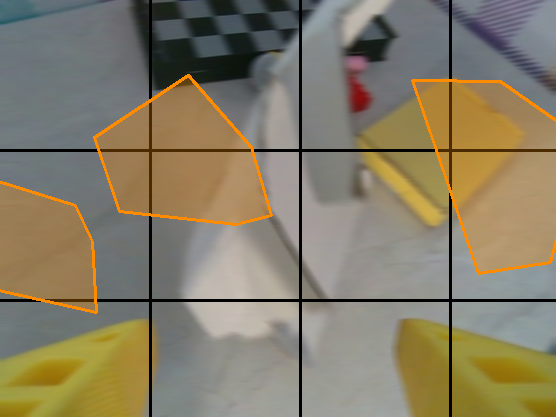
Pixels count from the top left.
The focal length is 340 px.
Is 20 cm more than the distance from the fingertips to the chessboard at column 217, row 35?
no

